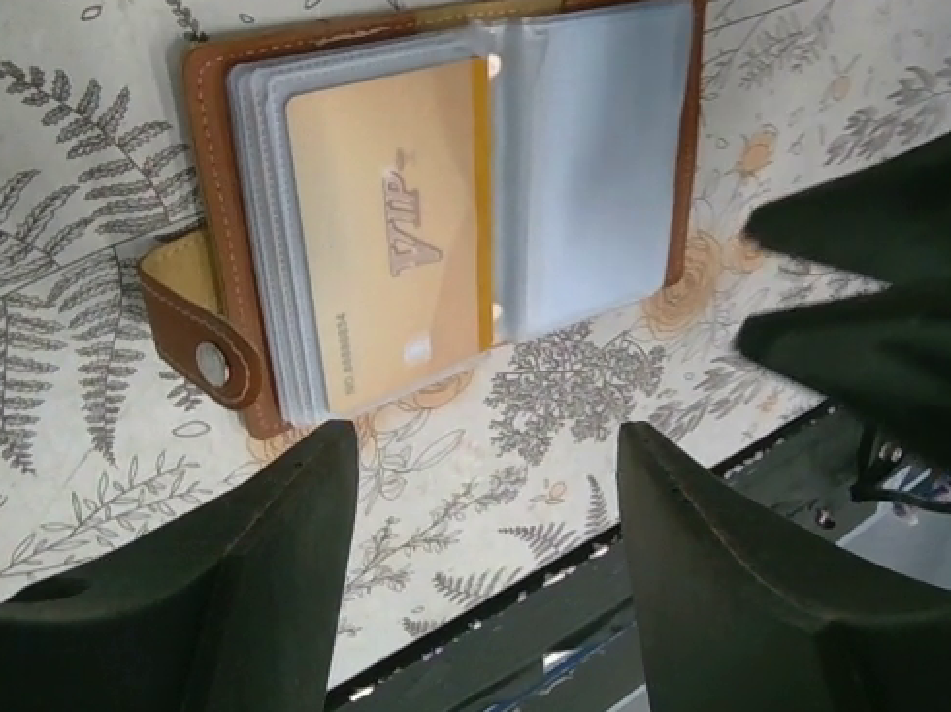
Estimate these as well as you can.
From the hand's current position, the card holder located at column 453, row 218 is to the left.
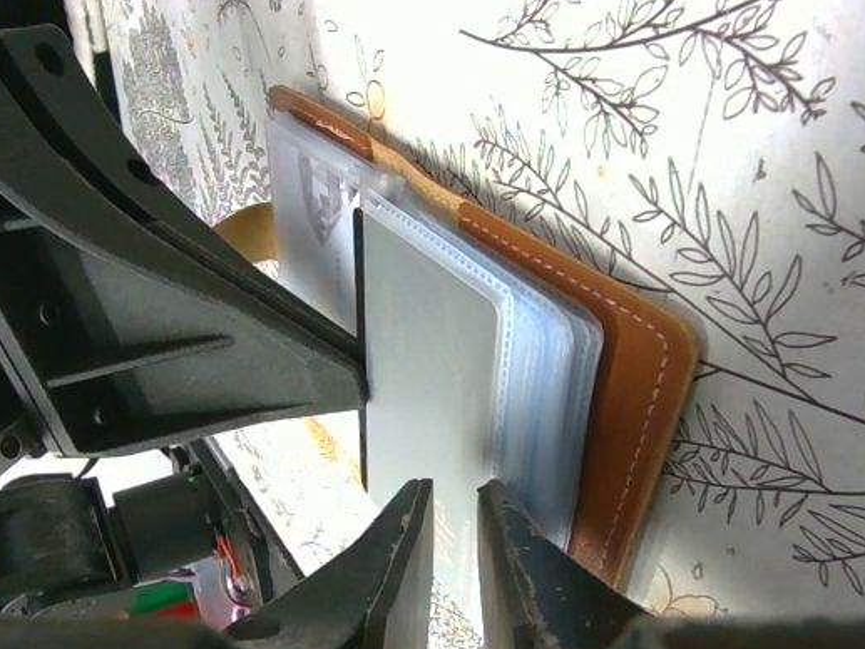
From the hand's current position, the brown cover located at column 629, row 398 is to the right.
